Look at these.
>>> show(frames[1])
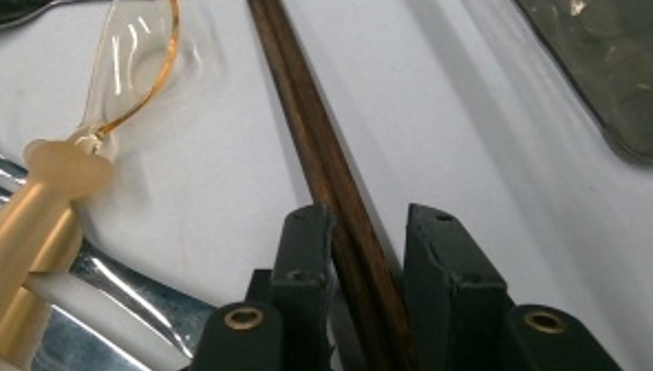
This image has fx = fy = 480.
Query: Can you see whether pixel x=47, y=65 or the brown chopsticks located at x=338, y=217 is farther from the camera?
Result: Pixel x=47, y=65
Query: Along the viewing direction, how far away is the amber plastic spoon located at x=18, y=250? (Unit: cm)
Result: 10.6 centimeters
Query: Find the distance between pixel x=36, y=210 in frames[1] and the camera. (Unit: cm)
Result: 11.0 centimeters
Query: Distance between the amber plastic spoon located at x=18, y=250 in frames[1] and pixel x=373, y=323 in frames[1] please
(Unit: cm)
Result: 8.1 centimeters
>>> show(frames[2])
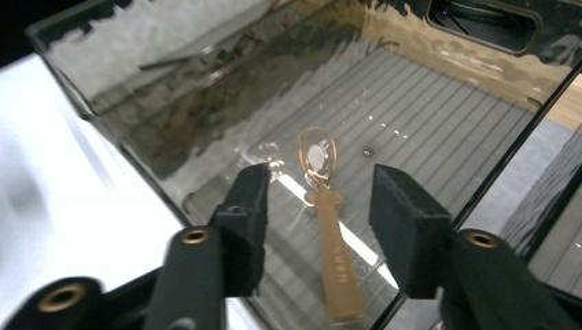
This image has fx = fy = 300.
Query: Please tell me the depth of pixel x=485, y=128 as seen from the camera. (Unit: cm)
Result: 22.4 centimeters
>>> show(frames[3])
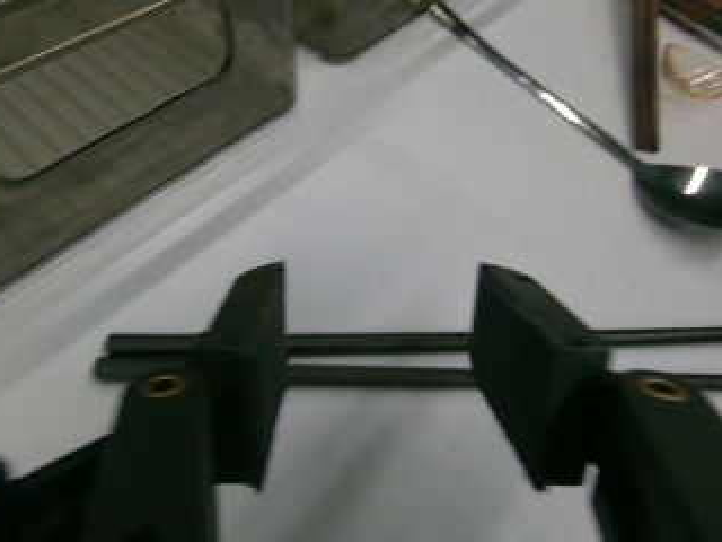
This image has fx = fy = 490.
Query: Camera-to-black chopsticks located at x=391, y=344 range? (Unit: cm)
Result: 15.3 centimeters
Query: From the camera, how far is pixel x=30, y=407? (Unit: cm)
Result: 13.5 centimeters
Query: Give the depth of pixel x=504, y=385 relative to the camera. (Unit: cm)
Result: 8.8 centimeters
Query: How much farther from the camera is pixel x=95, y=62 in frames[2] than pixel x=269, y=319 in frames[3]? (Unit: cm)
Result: 20.8 centimeters
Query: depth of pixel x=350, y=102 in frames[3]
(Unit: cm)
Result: 21.6 centimeters
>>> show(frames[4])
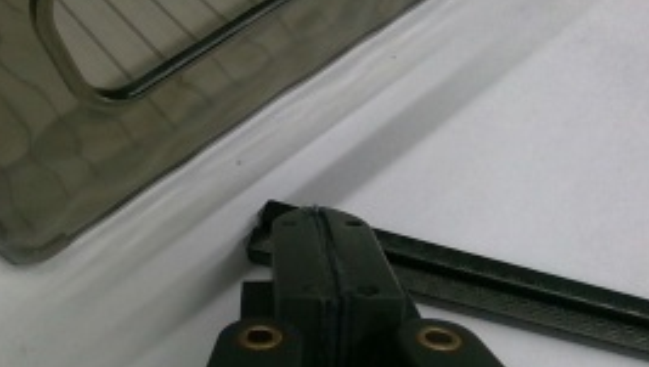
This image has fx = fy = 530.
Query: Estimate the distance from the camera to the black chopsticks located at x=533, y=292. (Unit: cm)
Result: 10.3 centimeters
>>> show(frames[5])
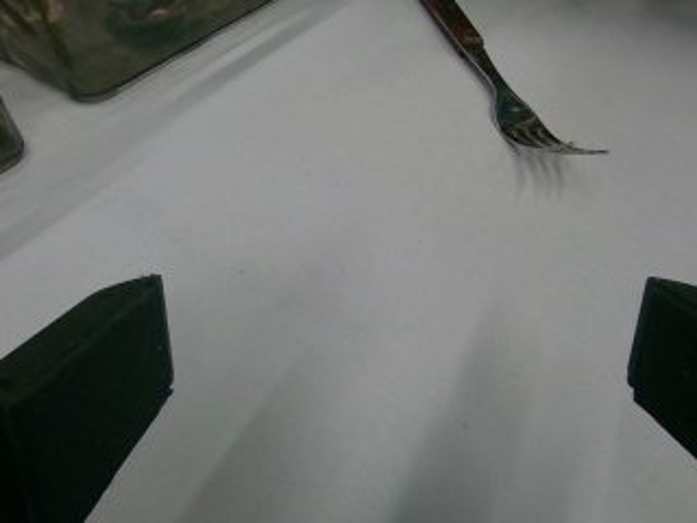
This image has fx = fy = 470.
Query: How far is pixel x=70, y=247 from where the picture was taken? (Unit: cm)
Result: 15.2 centimeters
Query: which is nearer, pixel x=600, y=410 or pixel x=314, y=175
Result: Pixel x=600, y=410
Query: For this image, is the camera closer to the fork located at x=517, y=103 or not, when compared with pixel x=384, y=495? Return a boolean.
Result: False
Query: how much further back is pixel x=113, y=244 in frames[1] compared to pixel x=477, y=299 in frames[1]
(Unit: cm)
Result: 4.8 centimeters
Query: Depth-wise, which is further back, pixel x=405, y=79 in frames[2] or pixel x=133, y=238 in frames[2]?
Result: Pixel x=405, y=79 in frames[2]
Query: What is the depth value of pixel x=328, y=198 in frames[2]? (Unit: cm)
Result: 20.6 centimeters
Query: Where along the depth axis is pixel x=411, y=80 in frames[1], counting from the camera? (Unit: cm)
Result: 13.4 centimeters
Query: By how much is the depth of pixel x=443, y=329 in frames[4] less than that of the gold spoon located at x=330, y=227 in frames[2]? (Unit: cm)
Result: 11.8 centimeters
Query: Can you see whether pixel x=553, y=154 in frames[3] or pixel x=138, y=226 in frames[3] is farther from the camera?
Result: Pixel x=553, y=154 in frames[3]
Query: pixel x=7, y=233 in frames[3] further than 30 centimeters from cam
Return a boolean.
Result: False
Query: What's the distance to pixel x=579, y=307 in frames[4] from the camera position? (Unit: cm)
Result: 11.5 centimeters
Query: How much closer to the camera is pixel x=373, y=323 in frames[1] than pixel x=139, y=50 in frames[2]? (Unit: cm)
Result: 22.5 centimeters
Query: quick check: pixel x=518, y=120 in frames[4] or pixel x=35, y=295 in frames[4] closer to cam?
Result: Pixel x=35, y=295 in frames[4]
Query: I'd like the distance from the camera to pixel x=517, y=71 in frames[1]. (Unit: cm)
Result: 13.4 centimeters
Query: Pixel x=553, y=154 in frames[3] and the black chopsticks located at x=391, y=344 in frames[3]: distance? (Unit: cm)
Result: 11.2 centimeters
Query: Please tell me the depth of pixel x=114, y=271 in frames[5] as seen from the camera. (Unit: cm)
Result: 14.9 centimeters
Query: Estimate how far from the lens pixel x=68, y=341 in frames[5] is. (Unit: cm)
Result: 6.4 centimeters
